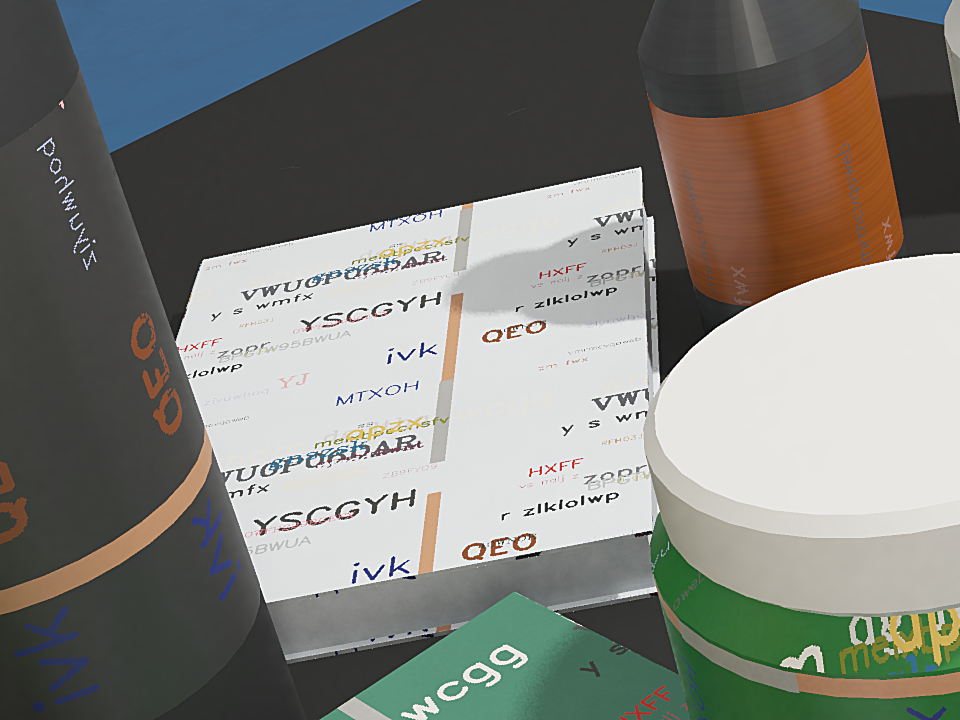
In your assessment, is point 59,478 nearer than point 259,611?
Yes

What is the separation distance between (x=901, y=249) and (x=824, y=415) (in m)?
0.283

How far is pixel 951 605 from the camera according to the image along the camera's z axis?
298mm

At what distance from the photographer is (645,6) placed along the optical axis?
0.820 m

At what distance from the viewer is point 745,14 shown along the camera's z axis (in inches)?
21.81

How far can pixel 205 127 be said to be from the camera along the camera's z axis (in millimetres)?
824

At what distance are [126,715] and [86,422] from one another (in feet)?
0.186

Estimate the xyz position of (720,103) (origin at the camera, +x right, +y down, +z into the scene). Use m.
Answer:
(0.054, -0.058, 0.559)

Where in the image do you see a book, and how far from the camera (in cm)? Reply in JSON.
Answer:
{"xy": [437, 412], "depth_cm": 57.5}

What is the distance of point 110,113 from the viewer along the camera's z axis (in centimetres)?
305.7

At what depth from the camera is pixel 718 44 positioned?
1.823 ft

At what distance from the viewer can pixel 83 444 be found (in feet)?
1.398

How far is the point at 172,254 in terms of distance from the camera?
73.7 cm

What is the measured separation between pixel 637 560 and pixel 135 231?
0.134 metres

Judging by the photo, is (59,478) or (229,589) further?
(229,589)

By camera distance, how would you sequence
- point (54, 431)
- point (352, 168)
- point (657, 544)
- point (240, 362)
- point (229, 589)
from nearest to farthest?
point (657, 544) < point (54, 431) < point (229, 589) < point (240, 362) < point (352, 168)

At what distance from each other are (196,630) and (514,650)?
0.193 feet

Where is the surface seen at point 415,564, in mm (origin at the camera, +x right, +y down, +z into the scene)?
(-13, 43, 519)
